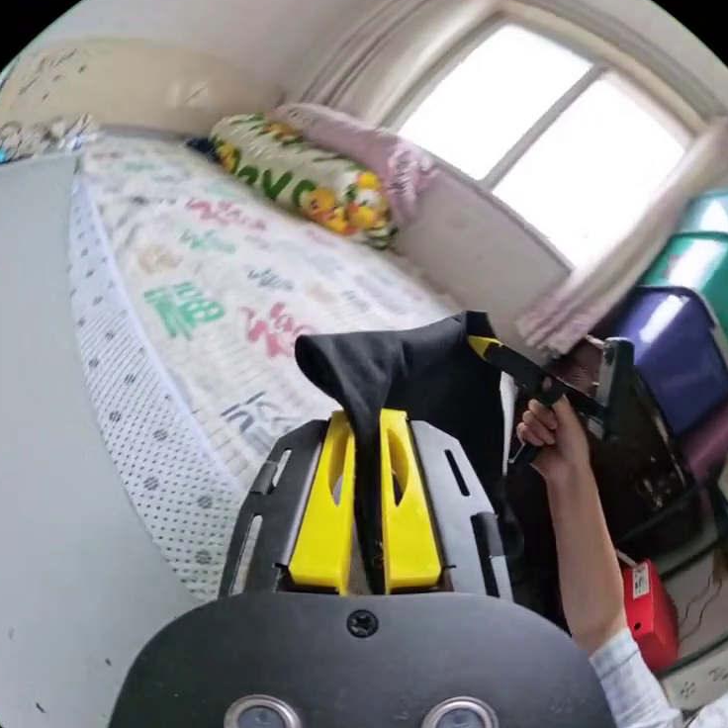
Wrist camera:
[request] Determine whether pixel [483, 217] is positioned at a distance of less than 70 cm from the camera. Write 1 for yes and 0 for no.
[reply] 0
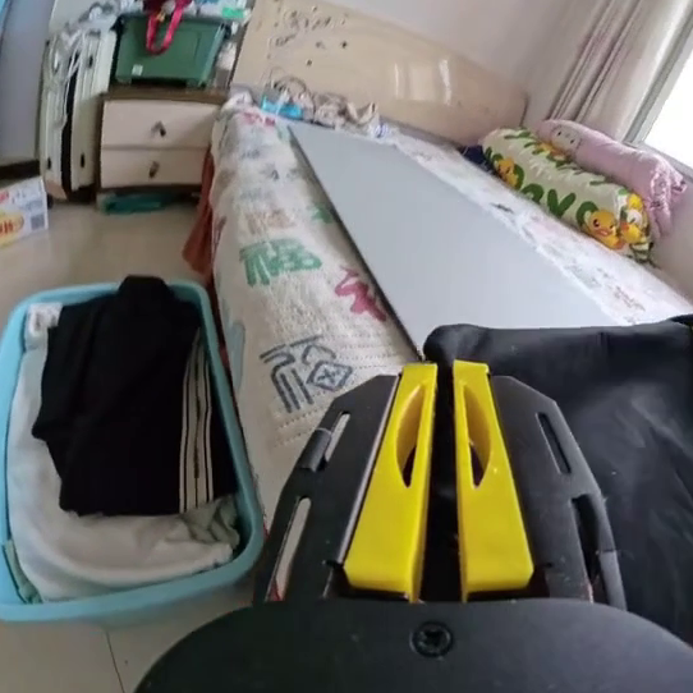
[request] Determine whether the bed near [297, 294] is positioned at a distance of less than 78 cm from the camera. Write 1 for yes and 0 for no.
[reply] 1
